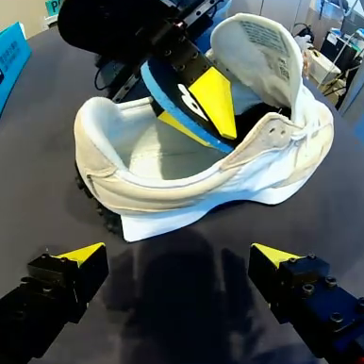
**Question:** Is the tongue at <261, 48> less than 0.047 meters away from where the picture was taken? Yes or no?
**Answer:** No

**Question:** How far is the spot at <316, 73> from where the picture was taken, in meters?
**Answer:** 1.541 meters

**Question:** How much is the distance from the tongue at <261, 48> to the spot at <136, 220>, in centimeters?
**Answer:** 16.3 centimeters

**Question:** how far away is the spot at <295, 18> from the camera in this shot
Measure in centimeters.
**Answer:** 150.4 centimeters

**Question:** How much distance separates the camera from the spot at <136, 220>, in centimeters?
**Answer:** 16.2 centimeters

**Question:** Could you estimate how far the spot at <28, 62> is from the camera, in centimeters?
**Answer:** 37.2 centimeters

